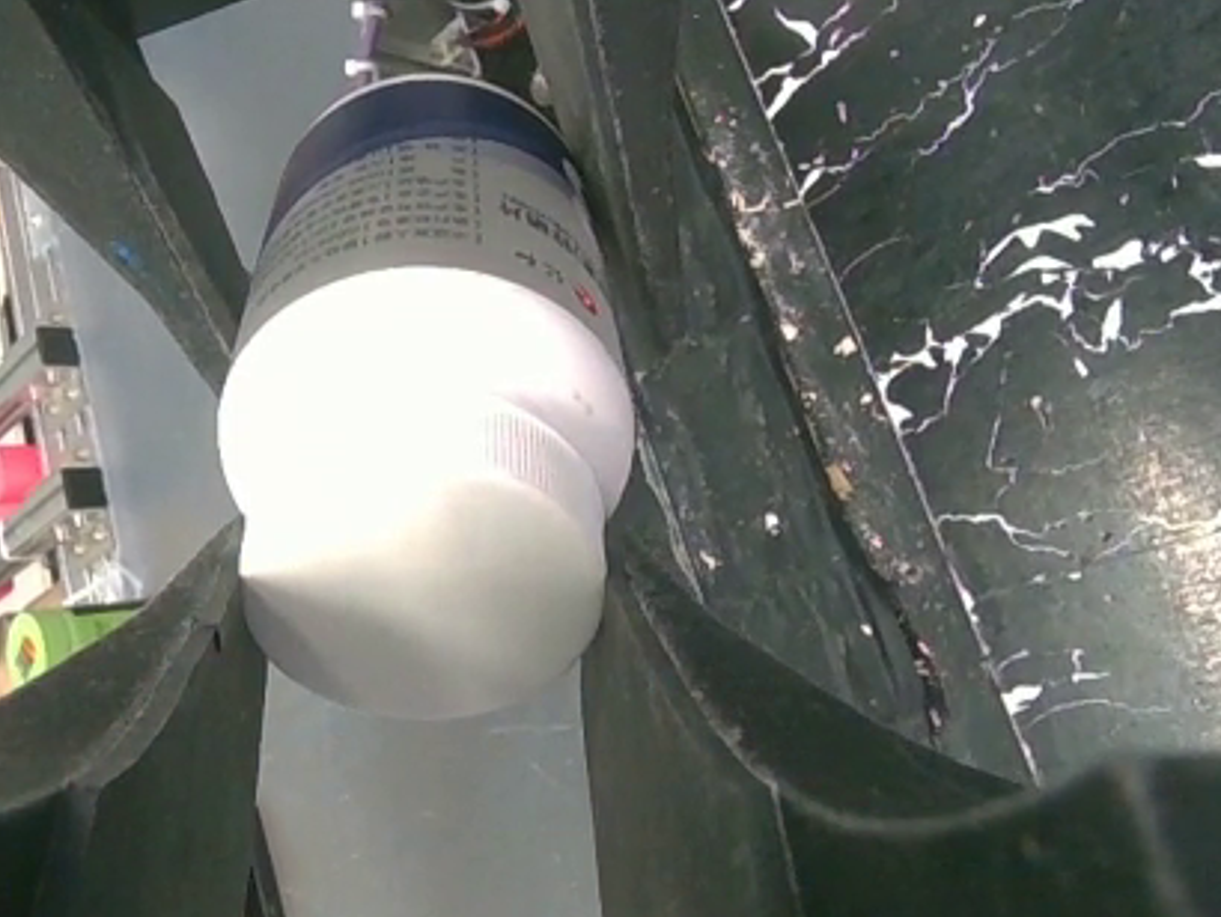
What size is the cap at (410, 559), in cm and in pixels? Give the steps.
Actual span ≈ 3.7 cm
Edge pixels: (242, 564), (602, 554)
Span in the image = √((602 - 242)² + (564 - 554)²) = 360 px
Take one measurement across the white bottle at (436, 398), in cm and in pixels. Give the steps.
Actual span ≈ 4.7 cm
Edge pixels: (237, 356), (633, 441)
Span in the image = √((633 - 237)² + (441 - 356)²) = 405 px
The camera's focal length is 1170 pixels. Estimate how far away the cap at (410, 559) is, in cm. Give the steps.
Distance from the camera = focal length · actual span / span in the image = 1170 · 3.7 / 360 = 12.0 cm
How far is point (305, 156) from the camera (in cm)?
16.8
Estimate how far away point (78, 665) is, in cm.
10.1
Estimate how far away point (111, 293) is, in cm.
81.1
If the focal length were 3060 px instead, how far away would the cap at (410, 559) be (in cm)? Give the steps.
Distance from the camera = focal length · actual span / span in the image = 3060 · 3.7 / 360 = 31.4 cm
